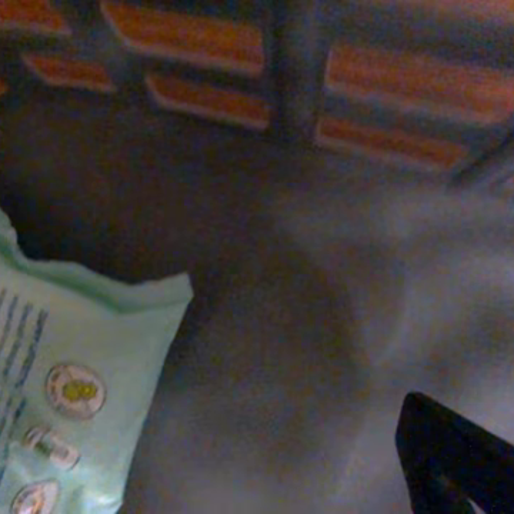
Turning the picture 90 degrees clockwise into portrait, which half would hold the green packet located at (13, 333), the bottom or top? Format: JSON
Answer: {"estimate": "top"}
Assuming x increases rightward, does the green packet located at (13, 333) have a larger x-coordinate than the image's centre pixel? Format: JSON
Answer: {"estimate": "no"}
